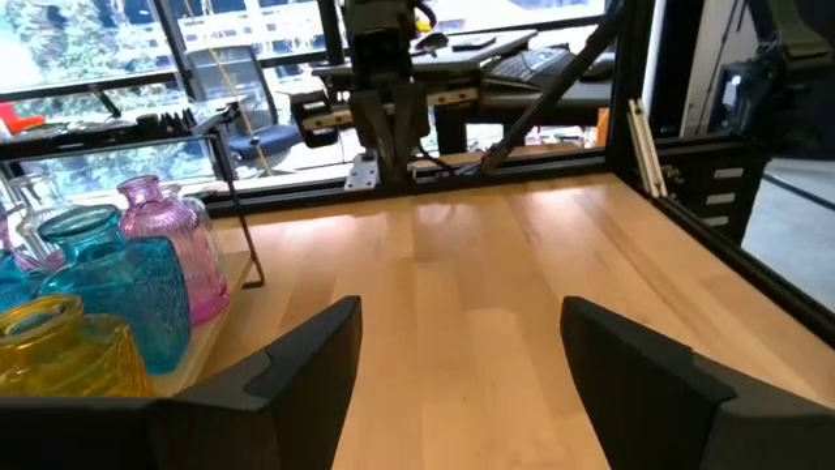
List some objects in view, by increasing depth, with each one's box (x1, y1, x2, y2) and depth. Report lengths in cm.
1. yellow glass vase: [0, 295, 153, 397], 22.7 cm
2. teal glass vase: [39, 205, 190, 373], 28.3 cm
3. pink glass vase: [117, 175, 228, 325], 33.9 cm
4. clear glass vase: [160, 183, 224, 273], 37.4 cm
5. clear glass vase: [10, 174, 74, 270], 40.6 cm
6. orange object: [595, 108, 609, 146], 85.8 cm
7. black keyboard: [483, 48, 574, 90], 99.9 cm
8. black metal rack: [0, 103, 265, 289], 189.4 cm
9. black office chair: [187, 46, 303, 166], 258.8 cm

